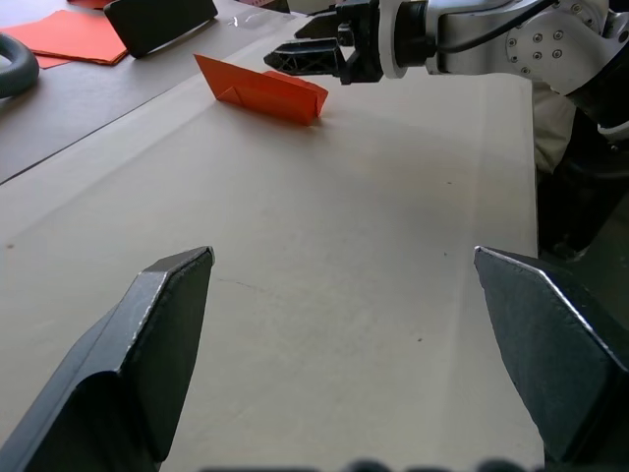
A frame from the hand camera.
The airplane near [264, 88] appears at a camera distance of 39 cm.
The camera sees the spot at [374, 442] at a depth of 19 cm.
The spot at [272, 147] appears at a camera distance of 37 cm.
Seen from the camera, the spot at [197, 202] lies at a depth of 31 cm.
The z-distance from the camera to the spot at [300, 349] is 22 cm.
The distance from the camera to the spot at [257, 220] is 30 cm.
Of the spot at [238, 289] and the spot at [275, 457], the camera is closer to the spot at [275, 457].
